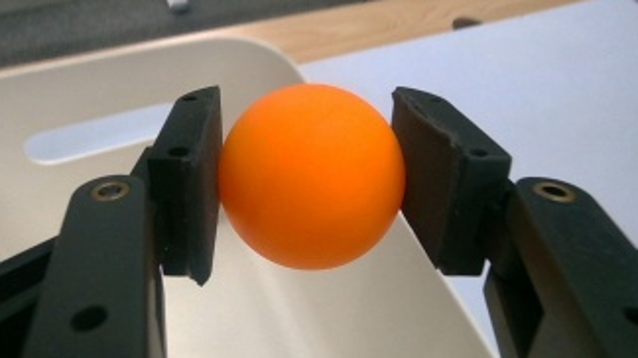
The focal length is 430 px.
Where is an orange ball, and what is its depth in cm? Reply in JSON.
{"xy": [310, 162], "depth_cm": 9.3}
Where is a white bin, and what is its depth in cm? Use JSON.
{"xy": [359, 329], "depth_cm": 21.2}
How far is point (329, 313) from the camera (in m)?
0.24
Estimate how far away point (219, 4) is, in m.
1.62
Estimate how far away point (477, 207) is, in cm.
8.4
